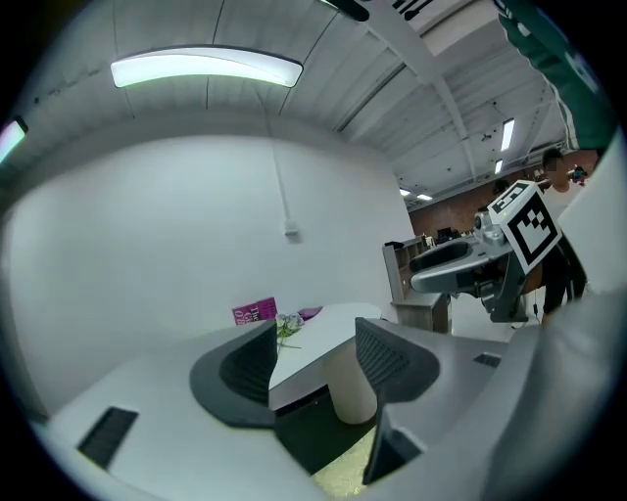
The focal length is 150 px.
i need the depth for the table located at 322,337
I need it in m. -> 0.559 m
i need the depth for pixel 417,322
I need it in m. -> 1.180 m
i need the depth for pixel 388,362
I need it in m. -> 0.061 m
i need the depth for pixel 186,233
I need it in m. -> 0.669 m
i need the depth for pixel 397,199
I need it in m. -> 1.726 m
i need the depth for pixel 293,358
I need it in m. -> 0.442 m
